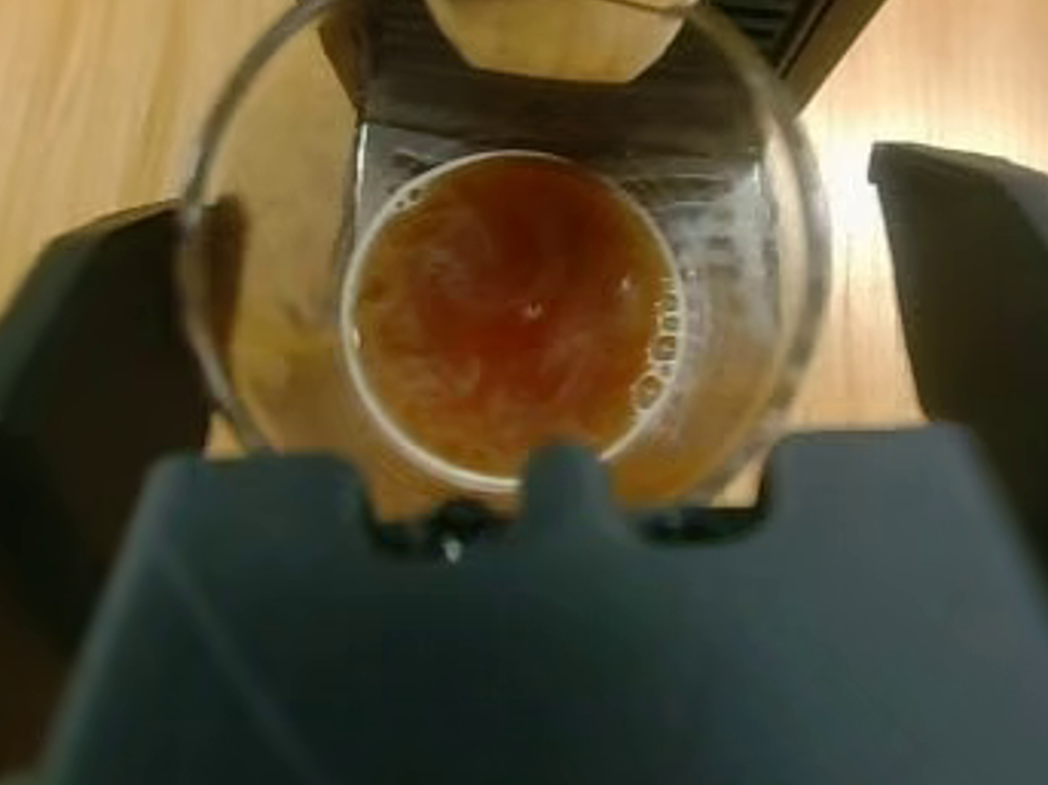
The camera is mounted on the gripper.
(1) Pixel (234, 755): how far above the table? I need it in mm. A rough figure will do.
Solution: 157 millimeters
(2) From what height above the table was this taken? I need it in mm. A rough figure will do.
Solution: 205 millimeters
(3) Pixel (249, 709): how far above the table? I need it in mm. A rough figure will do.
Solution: 155 millimeters
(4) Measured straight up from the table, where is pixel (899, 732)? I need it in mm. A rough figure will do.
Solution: 158 millimeters
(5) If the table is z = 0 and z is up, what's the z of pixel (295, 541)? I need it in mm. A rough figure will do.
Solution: 150 millimeters
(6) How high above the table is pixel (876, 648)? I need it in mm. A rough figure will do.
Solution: 156 millimeters
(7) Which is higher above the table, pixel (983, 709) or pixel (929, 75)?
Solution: pixel (983, 709)
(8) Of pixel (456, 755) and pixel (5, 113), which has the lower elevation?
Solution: pixel (5, 113)
